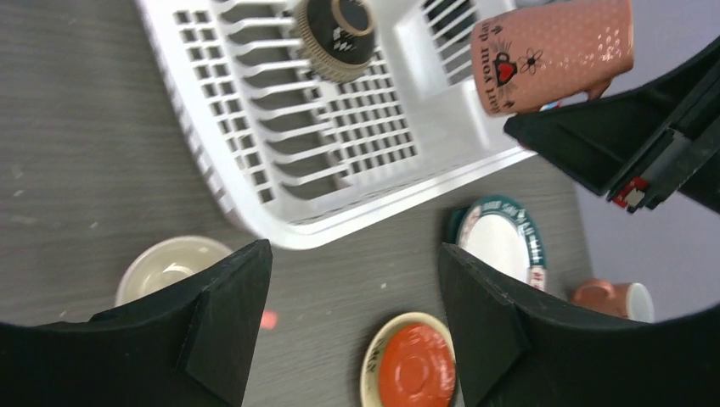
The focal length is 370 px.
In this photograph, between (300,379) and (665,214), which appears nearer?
(300,379)

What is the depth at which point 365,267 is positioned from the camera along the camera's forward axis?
44.7cm

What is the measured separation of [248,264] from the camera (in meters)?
0.119

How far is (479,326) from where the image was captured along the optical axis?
0.099m

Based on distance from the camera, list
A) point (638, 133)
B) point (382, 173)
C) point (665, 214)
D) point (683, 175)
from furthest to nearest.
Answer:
point (665, 214)
point (382, 173)
point (638, 133)
point (683, 175)

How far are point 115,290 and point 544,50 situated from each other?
1.221 ft

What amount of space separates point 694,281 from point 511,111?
63.8cm

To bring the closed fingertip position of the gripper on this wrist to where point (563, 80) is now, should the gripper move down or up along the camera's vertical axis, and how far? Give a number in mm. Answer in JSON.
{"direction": "up", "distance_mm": 96}

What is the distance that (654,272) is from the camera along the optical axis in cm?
67.4

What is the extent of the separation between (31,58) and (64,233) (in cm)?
15.1

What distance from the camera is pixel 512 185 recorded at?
2.083 ft

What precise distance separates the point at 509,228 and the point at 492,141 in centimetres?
18.3

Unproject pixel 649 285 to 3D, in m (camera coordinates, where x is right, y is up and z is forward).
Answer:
(0.544, -0.153, 0.683)

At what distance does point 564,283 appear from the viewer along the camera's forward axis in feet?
2.187

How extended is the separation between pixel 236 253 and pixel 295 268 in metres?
0.281

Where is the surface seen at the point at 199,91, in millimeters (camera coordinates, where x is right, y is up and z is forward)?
(-103, 72, 233)

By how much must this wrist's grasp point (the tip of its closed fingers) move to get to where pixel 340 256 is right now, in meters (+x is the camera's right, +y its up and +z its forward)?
(-0.020, -0.043, 0.281)

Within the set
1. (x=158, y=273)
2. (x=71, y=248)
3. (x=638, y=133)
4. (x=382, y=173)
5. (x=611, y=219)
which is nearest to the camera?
(x=638, y=133)

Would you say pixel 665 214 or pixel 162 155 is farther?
pixel 665 214

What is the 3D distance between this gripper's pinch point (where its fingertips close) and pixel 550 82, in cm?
17.4

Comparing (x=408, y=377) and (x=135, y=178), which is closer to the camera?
(x=135, y=178)

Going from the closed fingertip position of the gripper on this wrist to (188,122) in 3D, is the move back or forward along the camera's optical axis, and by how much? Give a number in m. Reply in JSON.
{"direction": "forward", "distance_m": 0.079}

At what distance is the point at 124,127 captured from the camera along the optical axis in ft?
1.096

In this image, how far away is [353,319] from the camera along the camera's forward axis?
0.426 meters

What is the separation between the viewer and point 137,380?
2.41 inches

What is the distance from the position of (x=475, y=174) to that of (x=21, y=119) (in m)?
0.398

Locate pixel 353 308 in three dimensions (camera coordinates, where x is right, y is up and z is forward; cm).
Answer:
(-0.7, -12.2, 42.8)
